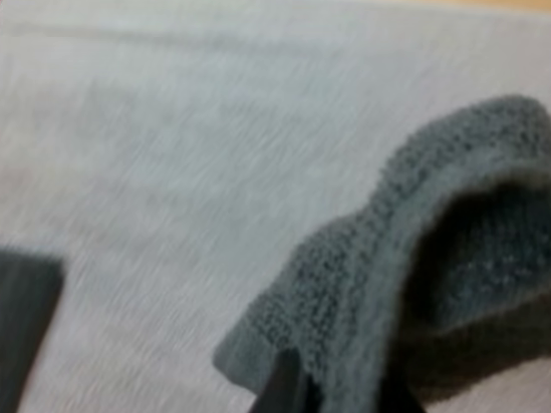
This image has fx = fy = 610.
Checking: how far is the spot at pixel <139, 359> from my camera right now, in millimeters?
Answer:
451 mm
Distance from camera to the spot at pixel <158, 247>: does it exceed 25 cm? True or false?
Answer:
True
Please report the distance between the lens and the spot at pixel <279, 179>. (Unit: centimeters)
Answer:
47 cm
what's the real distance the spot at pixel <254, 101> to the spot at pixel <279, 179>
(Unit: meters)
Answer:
0.07 m
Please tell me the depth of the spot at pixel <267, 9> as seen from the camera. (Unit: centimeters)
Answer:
53 cm
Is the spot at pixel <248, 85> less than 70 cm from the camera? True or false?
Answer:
True
